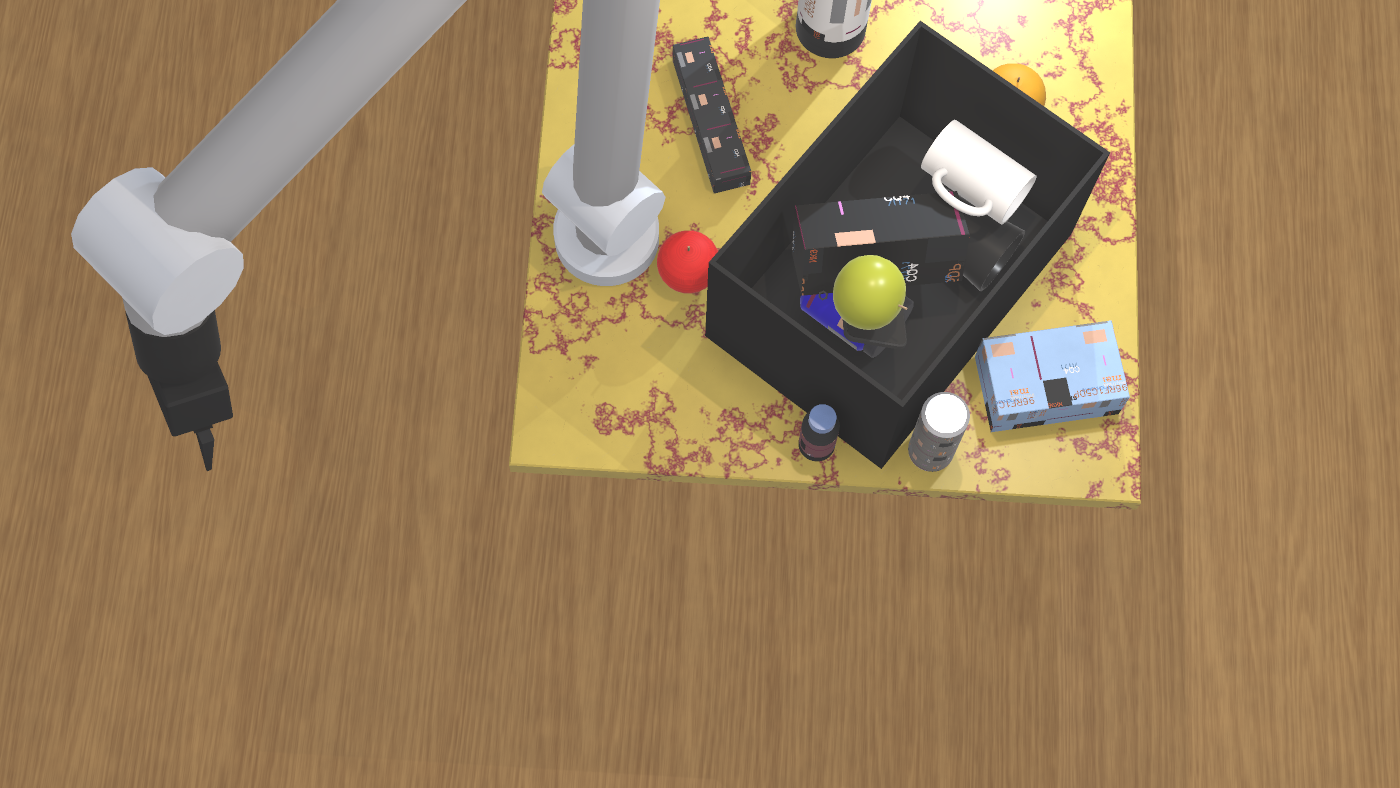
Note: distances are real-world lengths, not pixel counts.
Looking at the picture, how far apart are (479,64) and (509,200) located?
0.266 m

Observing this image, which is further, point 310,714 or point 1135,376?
point 310,714

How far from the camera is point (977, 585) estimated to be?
3086mm

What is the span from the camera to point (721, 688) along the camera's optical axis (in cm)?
302.5

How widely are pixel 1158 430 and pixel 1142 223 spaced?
369 millimetres

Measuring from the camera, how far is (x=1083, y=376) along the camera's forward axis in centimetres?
221.3

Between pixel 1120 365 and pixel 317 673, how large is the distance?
4.666ft

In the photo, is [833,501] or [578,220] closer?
[578,220]

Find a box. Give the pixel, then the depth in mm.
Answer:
(882, 232), 2146 mm

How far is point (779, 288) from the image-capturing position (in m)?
2.307

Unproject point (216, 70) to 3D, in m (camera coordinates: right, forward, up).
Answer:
(-0.838, 3.369, 0.560)

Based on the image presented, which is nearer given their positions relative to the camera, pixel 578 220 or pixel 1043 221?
pixel 578 220

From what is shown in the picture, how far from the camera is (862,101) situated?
7.134ft

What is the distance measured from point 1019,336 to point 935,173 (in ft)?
0.700

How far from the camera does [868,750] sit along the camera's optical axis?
9.832 feet

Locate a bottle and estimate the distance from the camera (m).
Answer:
(819, 433), 2.164 m

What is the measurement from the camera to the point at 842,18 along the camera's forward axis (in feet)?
7.620

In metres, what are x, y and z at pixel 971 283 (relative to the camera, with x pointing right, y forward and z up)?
(0.323, 2.313, 0.131)

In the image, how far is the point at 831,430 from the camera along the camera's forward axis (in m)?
2.166
